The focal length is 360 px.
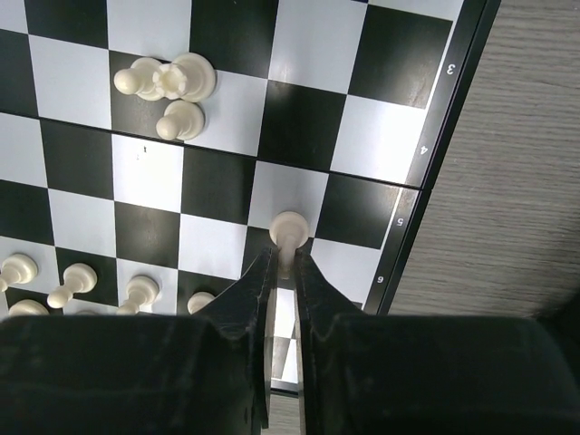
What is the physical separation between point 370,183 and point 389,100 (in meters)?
0.035

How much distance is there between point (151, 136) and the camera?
15.0cm

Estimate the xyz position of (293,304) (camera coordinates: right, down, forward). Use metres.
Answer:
(0.001, 0.044, 0.182)

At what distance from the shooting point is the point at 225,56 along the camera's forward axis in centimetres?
13.5

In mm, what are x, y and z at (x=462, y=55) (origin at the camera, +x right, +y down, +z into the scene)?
(63, -60, 130)

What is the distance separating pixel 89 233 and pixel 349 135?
131 millimetres

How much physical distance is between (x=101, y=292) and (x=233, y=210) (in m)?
0.089

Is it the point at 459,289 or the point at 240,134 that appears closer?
the point at 240,134

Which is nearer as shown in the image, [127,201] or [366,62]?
[366,62]

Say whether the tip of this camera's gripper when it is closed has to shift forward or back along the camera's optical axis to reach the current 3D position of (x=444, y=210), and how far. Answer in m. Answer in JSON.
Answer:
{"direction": "forward", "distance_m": 0.023}

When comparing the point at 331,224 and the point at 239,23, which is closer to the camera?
the point at 239,23

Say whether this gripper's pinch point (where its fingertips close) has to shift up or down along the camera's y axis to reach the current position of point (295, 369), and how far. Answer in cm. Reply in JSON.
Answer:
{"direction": "down", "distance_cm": 6.8}

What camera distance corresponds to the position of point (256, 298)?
9.2 cm

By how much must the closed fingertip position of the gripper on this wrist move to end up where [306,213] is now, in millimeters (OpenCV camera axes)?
(10, -20, 11)

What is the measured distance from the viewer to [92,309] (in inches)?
7.54

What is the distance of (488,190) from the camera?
167mm

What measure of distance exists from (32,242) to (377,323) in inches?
7.80

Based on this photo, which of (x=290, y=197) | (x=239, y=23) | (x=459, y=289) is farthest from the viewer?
(x=459, y=289)

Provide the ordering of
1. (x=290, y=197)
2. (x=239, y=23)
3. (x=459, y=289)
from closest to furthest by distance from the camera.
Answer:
1. (x=239, y=23)
2. (x=290, y=197)
3. (x=459, y=289)

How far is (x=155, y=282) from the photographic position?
0.181 metres

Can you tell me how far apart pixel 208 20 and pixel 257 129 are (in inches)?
1.70

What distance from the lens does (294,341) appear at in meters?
0.192

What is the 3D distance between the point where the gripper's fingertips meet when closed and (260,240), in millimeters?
22

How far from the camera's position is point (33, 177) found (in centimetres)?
16.1

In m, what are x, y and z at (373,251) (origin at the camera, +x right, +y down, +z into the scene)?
(0.039, 0.016, 0.166)

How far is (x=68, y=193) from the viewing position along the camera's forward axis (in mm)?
163
